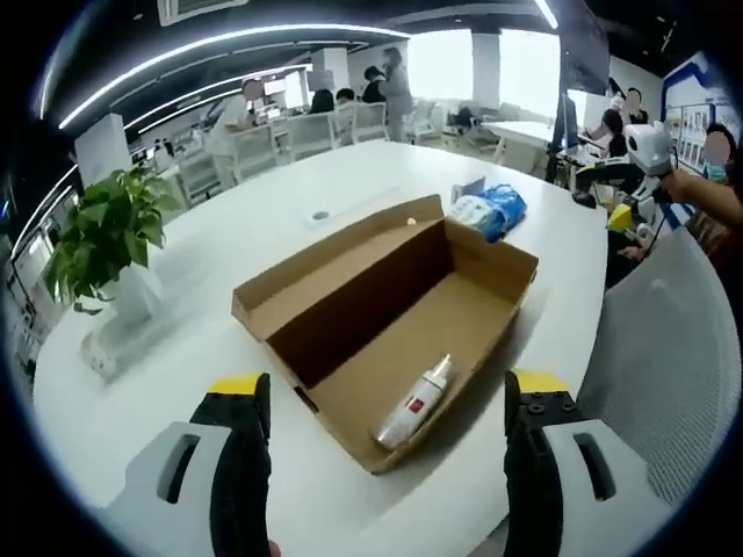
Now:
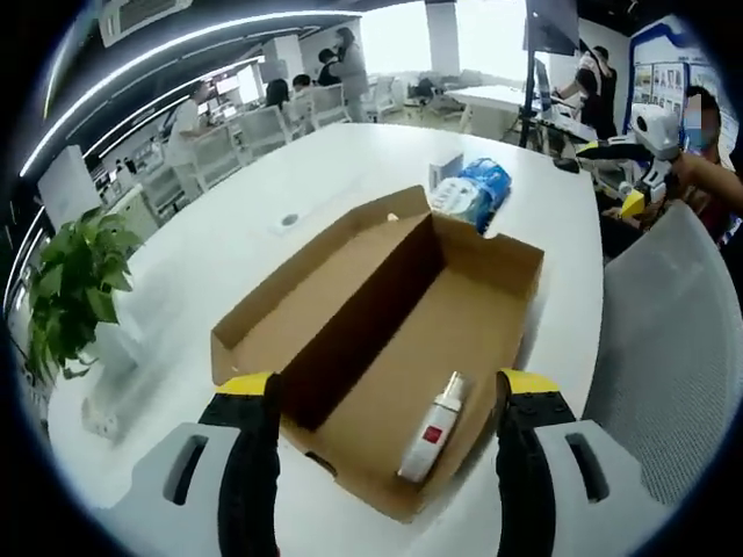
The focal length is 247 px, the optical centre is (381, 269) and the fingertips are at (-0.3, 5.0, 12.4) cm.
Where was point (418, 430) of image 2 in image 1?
[403, 399]
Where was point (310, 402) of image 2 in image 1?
[311, 360]
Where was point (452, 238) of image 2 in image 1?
[461, 244]
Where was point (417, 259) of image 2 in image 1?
[428, 260]
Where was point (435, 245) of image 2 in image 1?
[446, 251]
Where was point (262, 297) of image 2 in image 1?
[287, 270]
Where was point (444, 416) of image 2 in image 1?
[431, 391]
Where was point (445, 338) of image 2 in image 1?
[442, 327]
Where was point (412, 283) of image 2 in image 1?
[421, 279]
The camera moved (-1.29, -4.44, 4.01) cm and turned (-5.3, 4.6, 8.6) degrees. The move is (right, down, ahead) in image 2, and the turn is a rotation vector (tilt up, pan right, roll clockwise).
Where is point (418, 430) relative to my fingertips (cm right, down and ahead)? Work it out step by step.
Match in image 1: (403, 399)
Lens distortion: too large to triangulate
Estimated depth ≈ 19.1 cm
Right of the camera ≈ 3.4 cm
Down from the camera ≈ 14.9 cm
From the fingertips = (right, down, depth) - fingertips = (3.4, 14.9, 19.1) - (-0.3, 5.0, 12.4) = (3.7, 9.9, 6.7) cm
Between the fingers? no
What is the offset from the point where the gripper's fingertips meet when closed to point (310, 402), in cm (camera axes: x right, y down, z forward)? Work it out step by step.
Match in image 1: (311, 360)
Lens distortion: too large to triangulate
Estimated depth ≈ 21.9 cm
Right of the camera ≈ -7.3 cm
Down from the camera ≈ 13.6 cm
From the fingertips = (right, down, depth) - fingertips = (-7.3, 13.6, 21.9) - (-0.3, 5.0, 12.4) = (-7.0, 8.6, 9.5) cm
Between the fingers? no
